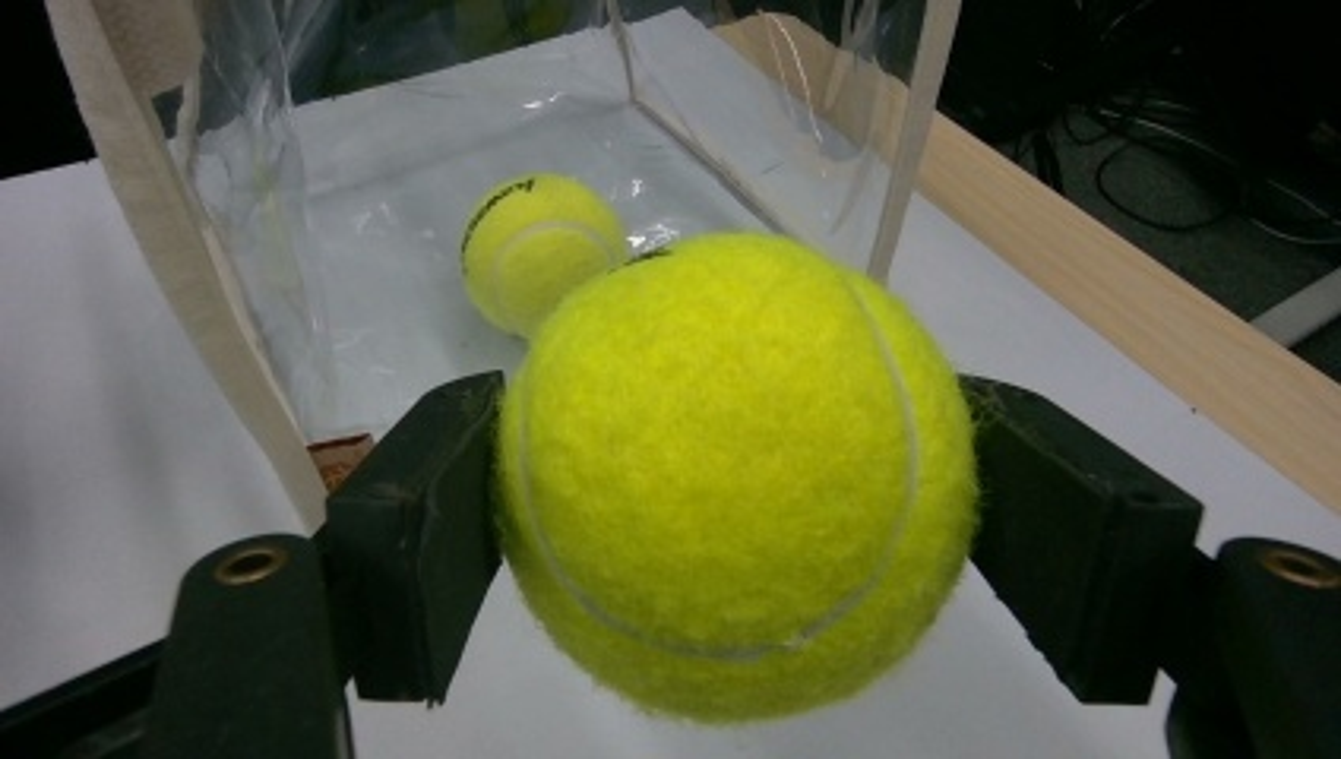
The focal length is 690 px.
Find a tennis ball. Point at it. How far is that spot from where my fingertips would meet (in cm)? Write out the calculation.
Where the fingertips would meet: at (723, 431), depth ≈ 11.2 cm
Tennis ball: at (738, 485), depth ≈ 5.8 cm
Ahead = object depth - fingertip depth = 5.8 - 11.2 = -5.4 cm
Right of the fingertips ≈ -0.3 cm
Down from the fingertips ≈ 0.1 cm
Straight-line distance = √(ahead² + right² + down²) = √((-5.4)² + (-0.3)² + 0.1²) = 5.4 cm
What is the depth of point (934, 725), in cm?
20.9
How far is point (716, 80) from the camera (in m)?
0.429
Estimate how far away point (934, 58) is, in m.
0.227
